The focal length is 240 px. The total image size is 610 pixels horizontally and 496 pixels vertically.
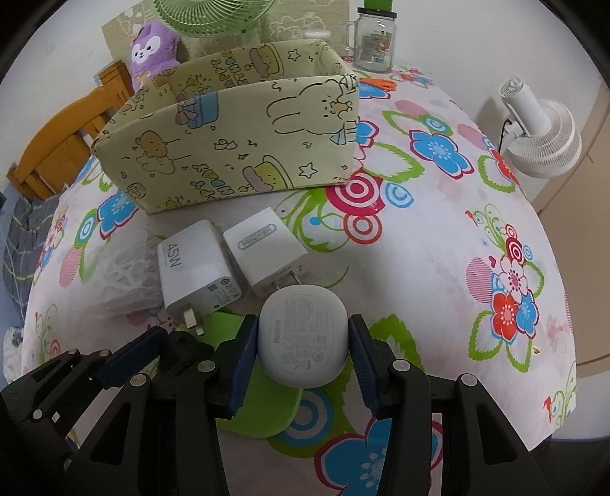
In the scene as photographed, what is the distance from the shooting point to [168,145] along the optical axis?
0.398ft

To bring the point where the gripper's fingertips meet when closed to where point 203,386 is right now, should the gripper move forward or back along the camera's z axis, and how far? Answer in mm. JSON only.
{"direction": "back", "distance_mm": 65}

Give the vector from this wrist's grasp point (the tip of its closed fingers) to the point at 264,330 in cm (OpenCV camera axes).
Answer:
(-2.0, -0.4, -2.2)

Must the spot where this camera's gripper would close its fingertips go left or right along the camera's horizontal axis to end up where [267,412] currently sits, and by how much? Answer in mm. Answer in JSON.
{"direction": "left", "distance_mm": 22}

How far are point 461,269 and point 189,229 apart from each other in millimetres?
201

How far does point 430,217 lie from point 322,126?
0.368 feet

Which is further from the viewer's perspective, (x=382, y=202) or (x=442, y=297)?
(x=382, y=202)

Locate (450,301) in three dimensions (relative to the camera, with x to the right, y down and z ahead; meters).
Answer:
(0.104, 0.029, 0.140)

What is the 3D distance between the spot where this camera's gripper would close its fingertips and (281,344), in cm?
2.9

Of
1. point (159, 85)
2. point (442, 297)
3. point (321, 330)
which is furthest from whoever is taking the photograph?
point (159, 85)

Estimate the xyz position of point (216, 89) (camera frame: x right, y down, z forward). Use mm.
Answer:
(-100, -198, 205)

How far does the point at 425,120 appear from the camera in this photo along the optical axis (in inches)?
9.44

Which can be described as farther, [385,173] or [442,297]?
[385,173]

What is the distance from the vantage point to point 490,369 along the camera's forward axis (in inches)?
4.51

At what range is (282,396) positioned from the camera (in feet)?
0.385

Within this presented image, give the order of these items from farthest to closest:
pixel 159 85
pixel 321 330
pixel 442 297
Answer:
pixel 159 85
pixel 442 297
pixel 321 330

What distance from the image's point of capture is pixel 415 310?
5.52 inches

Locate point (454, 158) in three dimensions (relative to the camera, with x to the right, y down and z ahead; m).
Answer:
(0.169, -0.114, 0.204)

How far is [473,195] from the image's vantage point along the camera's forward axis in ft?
0.592

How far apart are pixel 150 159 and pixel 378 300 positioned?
0.185 meters

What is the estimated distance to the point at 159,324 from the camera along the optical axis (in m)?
0.146

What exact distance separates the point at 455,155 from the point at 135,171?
0.316 metres

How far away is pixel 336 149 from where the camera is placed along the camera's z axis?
5.87 inches

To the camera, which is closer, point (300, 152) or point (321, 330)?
point (321, 330)

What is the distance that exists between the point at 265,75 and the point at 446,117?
25.6 cm

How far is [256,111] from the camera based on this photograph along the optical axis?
114 mm

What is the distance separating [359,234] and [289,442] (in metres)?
0.149
